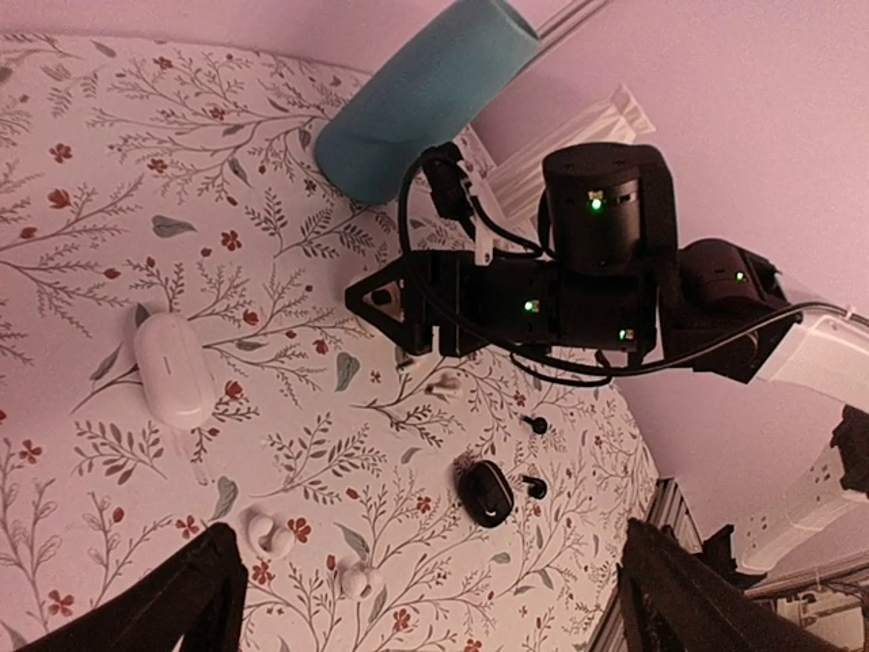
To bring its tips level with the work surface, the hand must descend 18.0 centimeters.
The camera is 25.9 centimeters above the work surface.
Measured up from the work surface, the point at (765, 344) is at 24.7 centimeters.
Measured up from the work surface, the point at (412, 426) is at 0.0 centimeters.
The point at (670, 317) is 20.5 centimeters above the work surface.
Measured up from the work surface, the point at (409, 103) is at 11.1 centimeters.
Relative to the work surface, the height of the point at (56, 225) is 0.0 centimeters.
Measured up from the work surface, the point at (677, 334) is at 20.5 centimeters.
